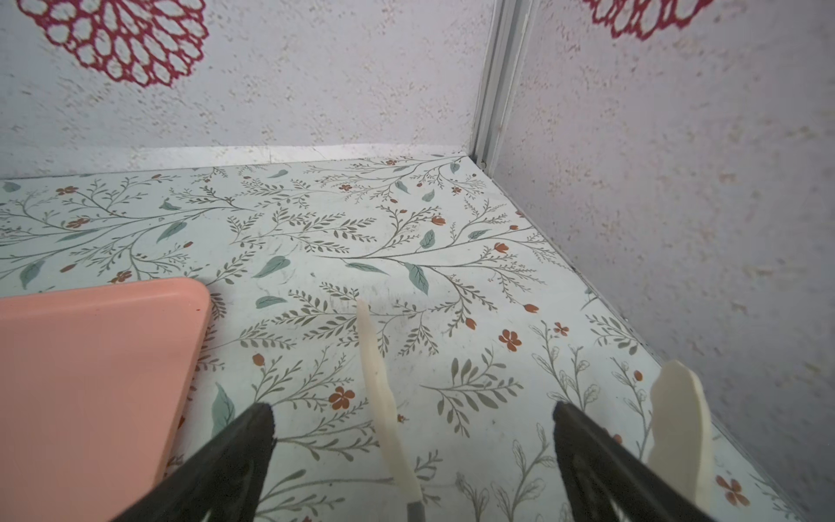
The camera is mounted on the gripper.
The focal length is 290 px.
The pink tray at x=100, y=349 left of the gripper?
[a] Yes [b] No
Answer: [a] Yes
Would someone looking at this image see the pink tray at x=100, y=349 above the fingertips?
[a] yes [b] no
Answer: [a] yes
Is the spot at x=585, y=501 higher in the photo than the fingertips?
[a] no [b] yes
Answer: [a] no
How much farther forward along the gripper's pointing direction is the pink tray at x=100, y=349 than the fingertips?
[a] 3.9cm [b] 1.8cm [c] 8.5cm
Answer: [c] 8.5cm
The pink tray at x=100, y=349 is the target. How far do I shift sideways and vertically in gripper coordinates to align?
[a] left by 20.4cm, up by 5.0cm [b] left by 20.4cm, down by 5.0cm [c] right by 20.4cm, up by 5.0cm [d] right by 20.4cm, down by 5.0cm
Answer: [b] left by 20.4cm, down by 5.0cm
